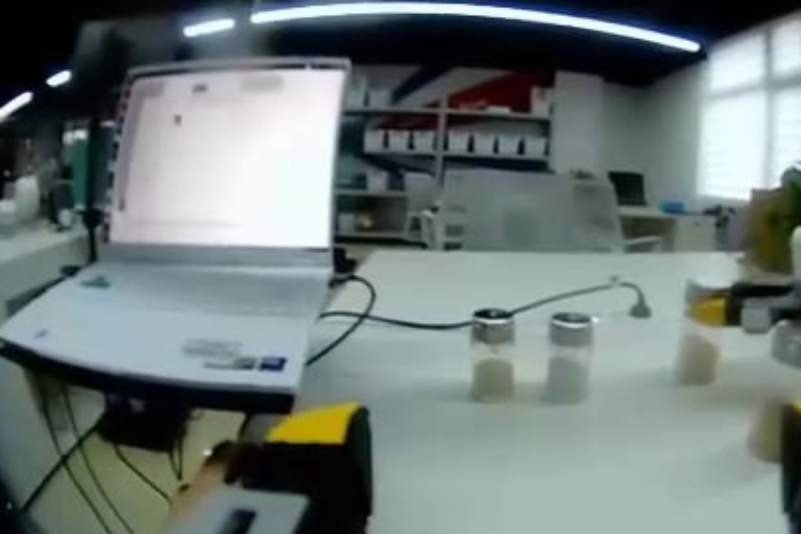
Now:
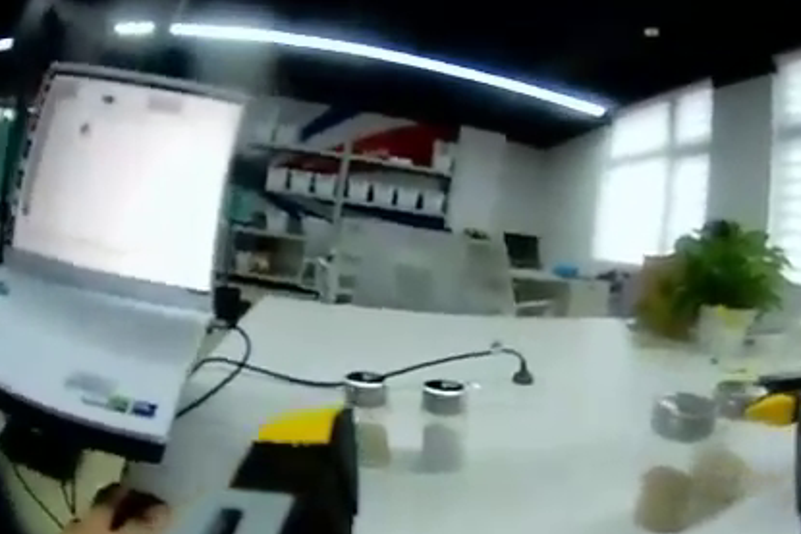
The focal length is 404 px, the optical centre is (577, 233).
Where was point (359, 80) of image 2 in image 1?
[448, 37]
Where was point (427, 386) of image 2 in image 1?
[554, 319]
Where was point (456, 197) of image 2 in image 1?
[557, 140]
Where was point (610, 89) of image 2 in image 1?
[703, 24]
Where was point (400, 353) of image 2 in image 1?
[523, 290]
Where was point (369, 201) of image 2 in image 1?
[470, 151]
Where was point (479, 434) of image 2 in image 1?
[602, 365]
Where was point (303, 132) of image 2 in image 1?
[396, 93]
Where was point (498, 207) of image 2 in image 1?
[601, 147]
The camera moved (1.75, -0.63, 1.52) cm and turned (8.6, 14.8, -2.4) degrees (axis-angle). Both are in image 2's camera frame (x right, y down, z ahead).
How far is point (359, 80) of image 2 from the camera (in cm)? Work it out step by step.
In image 1: (448, 37)
Lens distortion: too large to triangulate
Depth ≈ 458.4 cm
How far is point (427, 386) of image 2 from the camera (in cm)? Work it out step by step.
In image 1: (554, 319)
Lens distortion: too large to triangulate
Depth ≈ 36.0 cm
